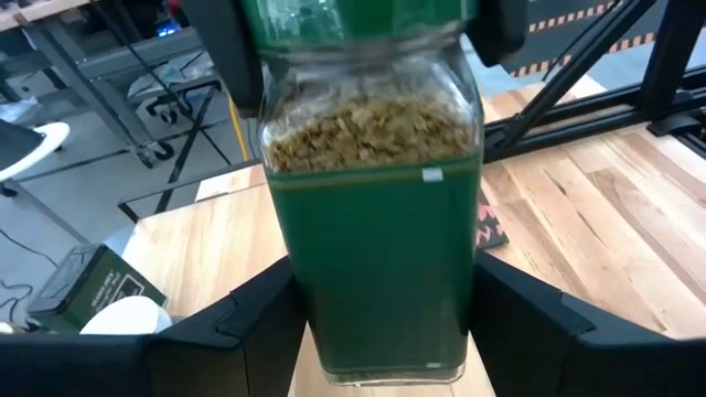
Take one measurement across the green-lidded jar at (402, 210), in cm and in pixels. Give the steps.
Real span ≈ 4.2 cm
Edges: (283, 233), (476, 197)
Span in the image = √((476 − 283)² + (233 − 197)²) = 196 px
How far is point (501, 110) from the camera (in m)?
0.634
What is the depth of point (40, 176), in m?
2.705
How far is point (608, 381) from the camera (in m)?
0.051
